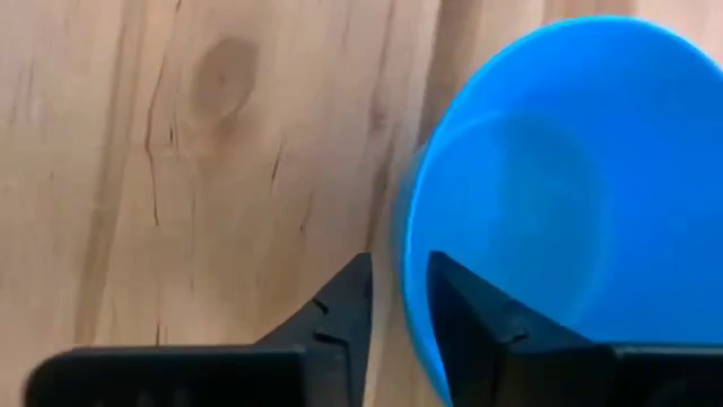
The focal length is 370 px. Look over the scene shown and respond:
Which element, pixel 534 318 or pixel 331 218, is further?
pixel 331 218

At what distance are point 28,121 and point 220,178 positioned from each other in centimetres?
5.1

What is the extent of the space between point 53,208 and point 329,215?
0.258 feet

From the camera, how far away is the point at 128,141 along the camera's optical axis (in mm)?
106

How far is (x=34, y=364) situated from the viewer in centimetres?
10.2

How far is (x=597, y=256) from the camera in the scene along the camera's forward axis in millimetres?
134

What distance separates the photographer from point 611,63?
0.103 metres

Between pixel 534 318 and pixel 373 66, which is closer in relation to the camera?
pixel 534 318

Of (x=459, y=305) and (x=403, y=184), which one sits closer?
(x=459, y=305)

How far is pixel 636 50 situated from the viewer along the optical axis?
3.85 inches

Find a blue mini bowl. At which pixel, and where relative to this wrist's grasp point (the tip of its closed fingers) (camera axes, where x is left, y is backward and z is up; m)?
(566, 193), offset (-0.062, -0.023, 0.022)

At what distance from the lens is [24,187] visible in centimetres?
9.9

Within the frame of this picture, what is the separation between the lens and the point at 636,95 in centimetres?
11.0

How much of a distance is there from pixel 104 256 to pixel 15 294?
0.023 metres

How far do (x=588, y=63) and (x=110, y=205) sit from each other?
0.474 ft

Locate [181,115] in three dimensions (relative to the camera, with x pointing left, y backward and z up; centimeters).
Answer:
(5.6, -11.0, 2.7)

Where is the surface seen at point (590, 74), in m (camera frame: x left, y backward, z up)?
(-0.066, -0.108, 0.039)

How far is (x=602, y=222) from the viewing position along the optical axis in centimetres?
13.4
